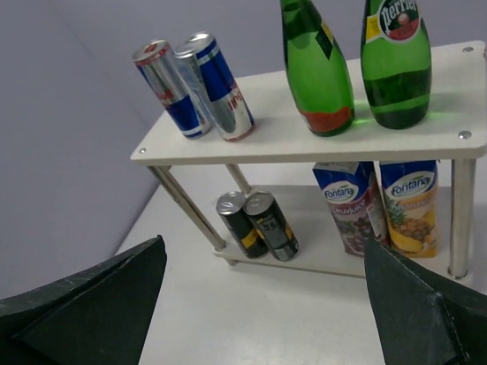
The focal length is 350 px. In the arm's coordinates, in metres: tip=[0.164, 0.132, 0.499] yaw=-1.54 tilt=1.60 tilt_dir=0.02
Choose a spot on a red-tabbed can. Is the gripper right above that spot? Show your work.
Red-tabbed can: pixel (203, 69)
Where the gripper would land: below the picture
Offset right in the picture ≈ -0.102 m
Offset up in the picture ≈ 0.299 m
Picture right, in the arm's axes = (cos(yaw), sin(yaw)) = (cos(-1.54), sin(-1.54)) = (0.031, -1.000)
Picture up, in the arm's axes = (-sin(yaw), cos(yaw)) = (1.000, 0.031)
Move = offset right × picture right + offset up × picture up = -0.102 × (0.031, -1.000) + 0.299 × (1.000, 0.031) = (0.296, 0.111) m
New position = tip + move = (0.164, 0.132) + (0.296, 0.111) = (0.460, 0.243) m
Length of the move = √(0.296² + 0.111²) = 0.316 m
Lined up (within 0.02 m)? 0.316 ≥ 0.02, so no
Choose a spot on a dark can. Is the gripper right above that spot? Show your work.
Dark can: pixel (262, 209)
Where the gripper would land: below the picture
Offset right in the picture ≈ -0.126 m
Offset up in the picture ≈ 0.288 m
Picture right, in the arm's axes = (cos(yaw), sin(yaw)) = (cos(-1.54), sin(-1.54)) = (0.031, -1.000)
Picture up, in the arm's axes = (-sin(yaw), cos(yaw)) = (1.000, 0.031)
Move = offset right × picture right + offset up × picture up = -0.126 × (0.031, -1.000) + 0.288 × (1.000, 0.031) = (0.284, 0.135) m
New position = tip + move = (0.164, 0.132) + (0.284, 0.135) = (0.448, 0.267) m
Length of the move = √(0.284² + 0.135²) = 0.314 m
Lined up (within 0.02 m)? 0.314 ≥ 0.02, so no
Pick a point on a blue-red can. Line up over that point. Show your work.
Blue-red can: pixel (155, 60)
Where the gripper would land: below the picture
Offset right in the picture ≈ -0.169 m
Offset up in the picture ≈ 0.336 m
Picture right, in the arm's axes = (cos(yaw), sin(yaw)) = (cos(-1.54), sin(-1.54)) = (0.031, -1.000)
Picture up, in the arm's axes = (-sin(yaw), cos(yaw)) = (1.000, 0.031)
Move = offset right × picture right + offset up × picture up = -0.169 × (0.031, -1.000) + 0.336 × (1.000, 0.031) = (0.331, 0.179) m
New position = tip + move = (0.164, 0.132) + (0.331, 0.179) = (0.495, 0.311) m
Length of the move = √(0.331² + 0.179²) = 0.376 m
Lined up to begin with (within 0.02 m)? 0.376 ≥ 0.02, so no
